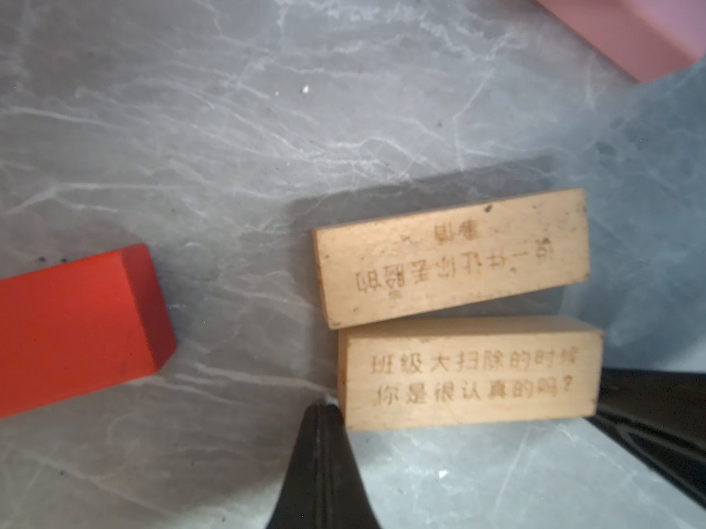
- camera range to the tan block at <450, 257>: 8.3 cm
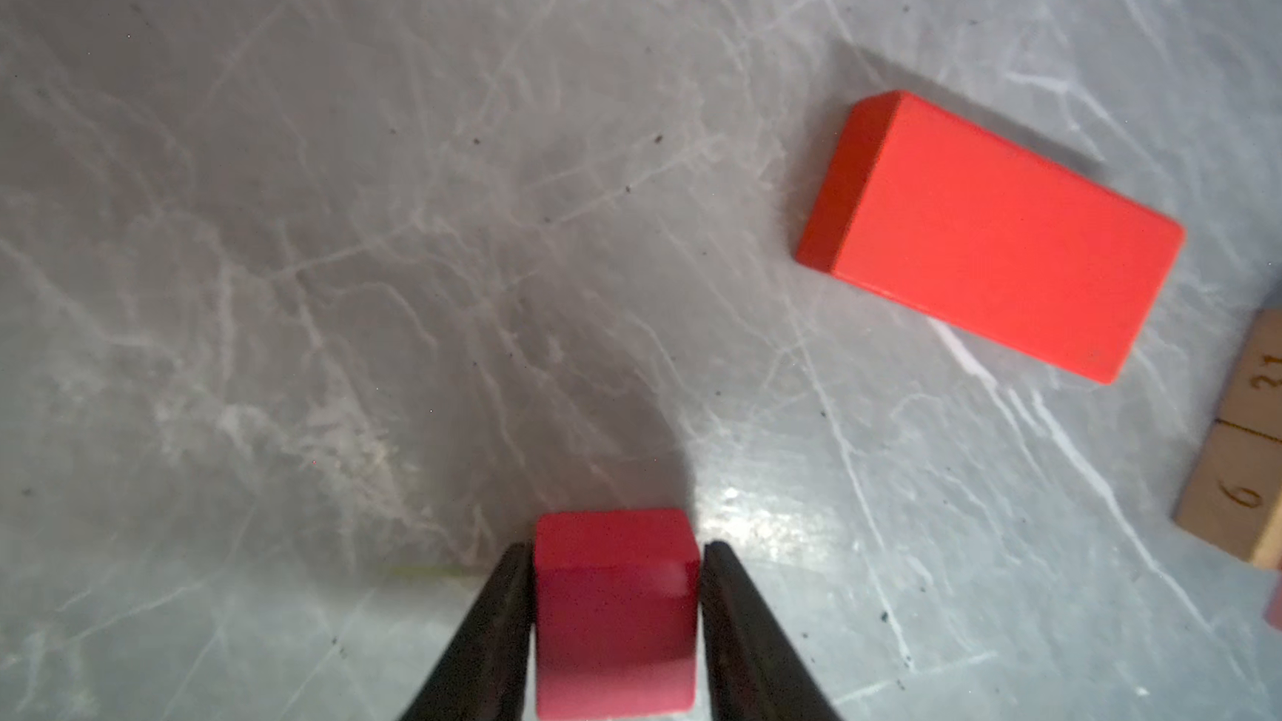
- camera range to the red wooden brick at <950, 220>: 8.3 cm
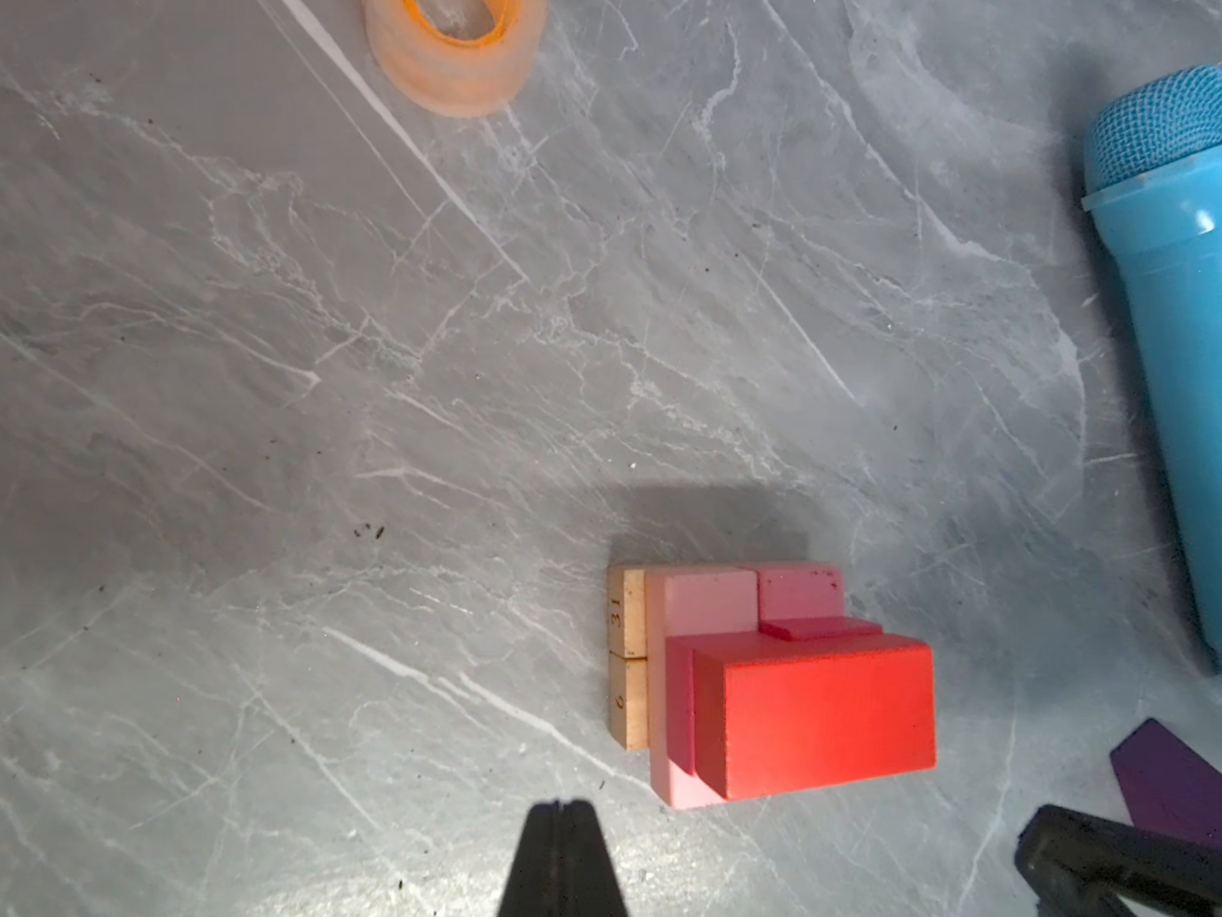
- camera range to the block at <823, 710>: 14.9 cm
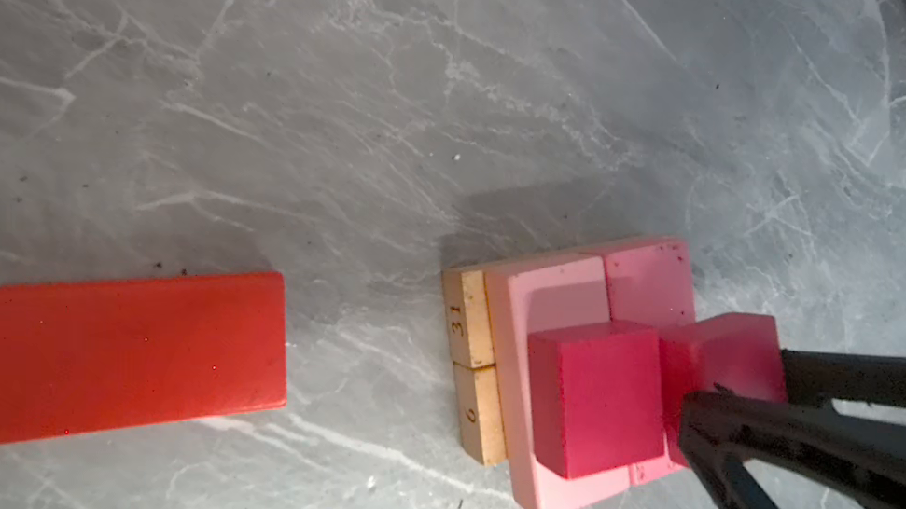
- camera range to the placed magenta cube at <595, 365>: 14.9 cm
